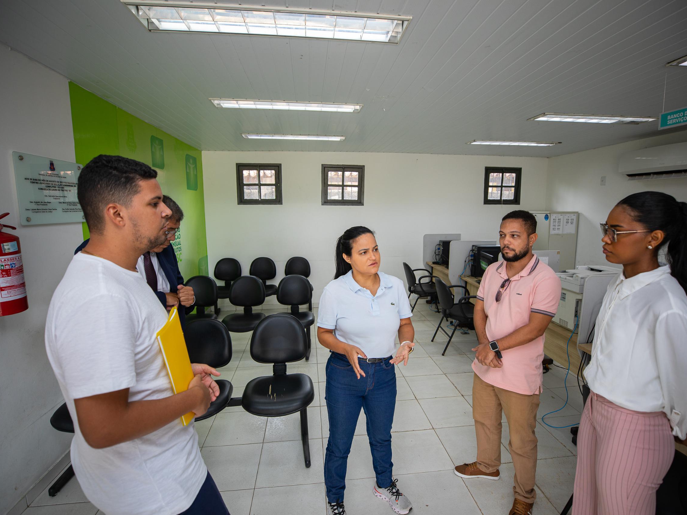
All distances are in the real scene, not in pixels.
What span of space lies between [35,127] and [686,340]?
12.3ft

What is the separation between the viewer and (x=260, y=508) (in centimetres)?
195

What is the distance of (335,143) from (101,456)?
514 cm

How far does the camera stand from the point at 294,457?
7.79 feet

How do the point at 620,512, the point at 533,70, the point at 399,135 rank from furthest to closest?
1. the point at 399,135
2. the point at 533,70
3. the point at 620,512

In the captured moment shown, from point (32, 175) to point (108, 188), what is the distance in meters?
2.10

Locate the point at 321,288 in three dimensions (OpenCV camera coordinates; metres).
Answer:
(-0.42, 0.61, 6.37)

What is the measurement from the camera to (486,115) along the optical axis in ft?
12.1

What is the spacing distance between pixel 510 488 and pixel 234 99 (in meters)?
3.98

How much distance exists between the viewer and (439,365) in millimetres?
3756

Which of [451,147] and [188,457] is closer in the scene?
[188,457]

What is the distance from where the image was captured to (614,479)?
1230 millimetres

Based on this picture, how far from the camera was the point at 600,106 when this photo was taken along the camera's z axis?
334cm

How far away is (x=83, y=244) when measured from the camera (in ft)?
7.62

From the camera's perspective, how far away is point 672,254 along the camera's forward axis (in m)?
1.25

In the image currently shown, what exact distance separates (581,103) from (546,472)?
343 centimetres

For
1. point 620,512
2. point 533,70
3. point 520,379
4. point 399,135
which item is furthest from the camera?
point 399,135

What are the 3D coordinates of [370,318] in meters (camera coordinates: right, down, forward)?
(0.14, 0.31, 1.63)

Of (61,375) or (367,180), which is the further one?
(367,180)

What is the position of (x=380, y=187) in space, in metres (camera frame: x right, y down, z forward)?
(0.74, -1.37, 6.27)

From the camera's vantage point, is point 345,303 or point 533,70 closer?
point 345,303

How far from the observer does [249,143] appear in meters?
5.39

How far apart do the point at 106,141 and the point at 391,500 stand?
3.89m
